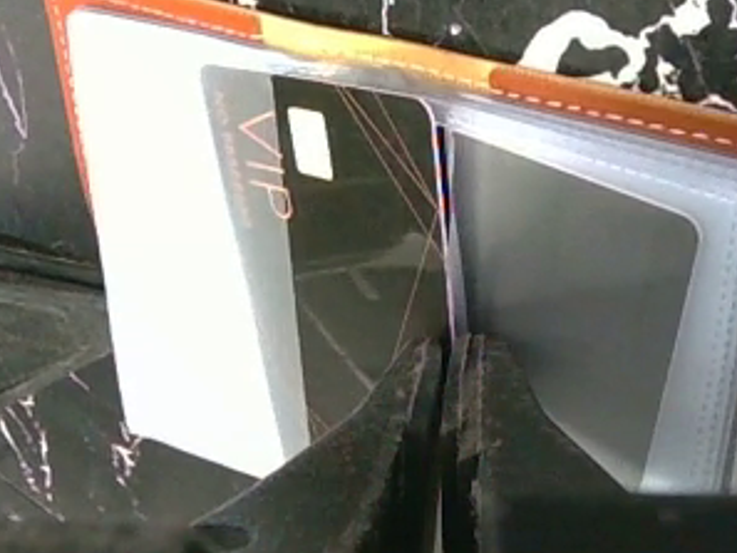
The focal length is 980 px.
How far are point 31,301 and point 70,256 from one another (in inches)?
0.63

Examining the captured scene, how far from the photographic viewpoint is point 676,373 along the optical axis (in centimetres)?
13.6

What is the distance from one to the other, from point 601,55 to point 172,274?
0.102 meters

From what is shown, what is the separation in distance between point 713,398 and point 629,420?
0.049ft

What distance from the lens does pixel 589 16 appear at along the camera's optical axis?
12.5 centimetres

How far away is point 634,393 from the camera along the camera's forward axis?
0.466 feet

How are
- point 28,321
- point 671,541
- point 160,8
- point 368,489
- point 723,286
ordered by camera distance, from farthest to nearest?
point 28,321, point 160,8, point 723,286, point 368,489, point 671,541

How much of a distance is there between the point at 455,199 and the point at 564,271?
0.020 m

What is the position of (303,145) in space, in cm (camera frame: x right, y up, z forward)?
(-1.0, 2.1, 16.1)

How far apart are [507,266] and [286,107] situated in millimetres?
45

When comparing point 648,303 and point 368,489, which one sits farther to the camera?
point 648,303

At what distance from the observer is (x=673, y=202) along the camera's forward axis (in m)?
0.123

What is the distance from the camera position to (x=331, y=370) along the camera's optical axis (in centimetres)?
18.3

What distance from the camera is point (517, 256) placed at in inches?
5.64

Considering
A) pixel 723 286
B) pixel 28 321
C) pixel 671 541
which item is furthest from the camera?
pixel 28 321

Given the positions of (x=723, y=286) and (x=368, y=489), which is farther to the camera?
(x=723, y=286)

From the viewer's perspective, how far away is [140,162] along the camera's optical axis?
0.615ft

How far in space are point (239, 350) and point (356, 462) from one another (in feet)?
0.349

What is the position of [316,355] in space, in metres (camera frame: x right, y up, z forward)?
(-0.009, -0.015, 0.183)

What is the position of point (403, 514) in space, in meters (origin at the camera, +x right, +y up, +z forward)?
(0.004, -0.024, 0.099)

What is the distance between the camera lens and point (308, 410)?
7.65 inches

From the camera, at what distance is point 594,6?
12.4 cm
